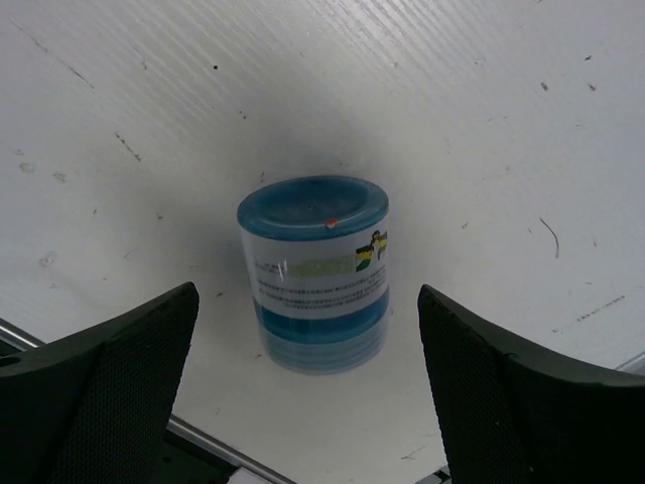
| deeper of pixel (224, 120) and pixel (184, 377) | Pixel (184, 377). |
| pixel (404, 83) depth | 17.6 centimeters. |
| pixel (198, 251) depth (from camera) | 21.5 centimeters. |
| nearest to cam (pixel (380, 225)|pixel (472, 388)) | Pixel (472, 388). |
